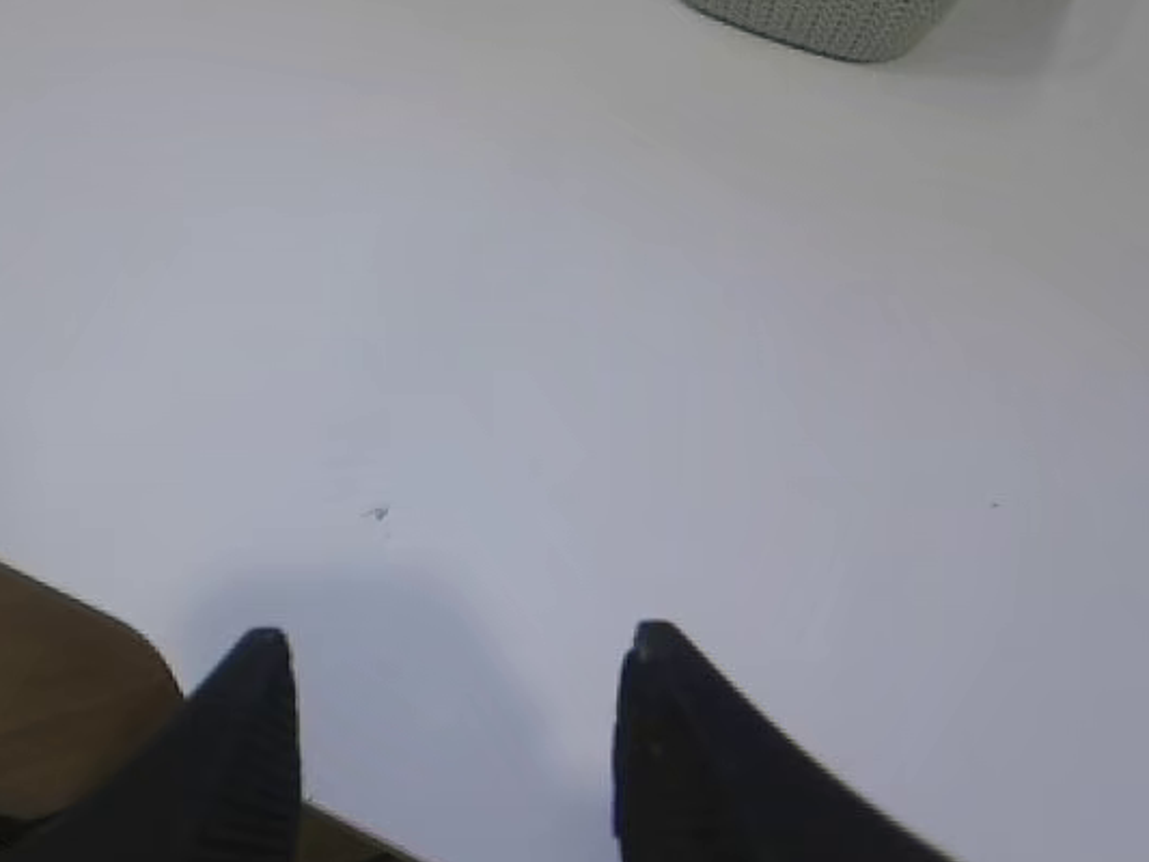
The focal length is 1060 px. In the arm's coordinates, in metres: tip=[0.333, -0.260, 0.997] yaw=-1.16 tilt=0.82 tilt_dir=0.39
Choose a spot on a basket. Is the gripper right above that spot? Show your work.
Basket: pixel (854, 9)
Going straight down, the gripper lands at: (423, 791)
Error right in the picture ~ 0.186 m
Error up in the picture ~ 0.318 m
Picture right, in the arm's axes = (cos(yaw), sin(yaw)) = (cos(-1.16), sin(-1.16)) = (0.399, -0.917)
Picture up, in the arm's axes = (-sin(yaw), cos(yaw)) = (0.917, 0.399)
Move = error right * picture right + error up * picture up = 0.186 * (0.399, -0.917) + 0.318 * (0.917, 0.399) = (0.366, -0.044) m
Target = tip + move = (0.333, -0.260) + (0.366, -0.044) = (0.699, -0.304) m
Length of the move = sqrt(0.366**2 + (-0.044)**2) = 0.369 m
Lined up (within 0.02 m)? 0.369 >= 0.02, so no
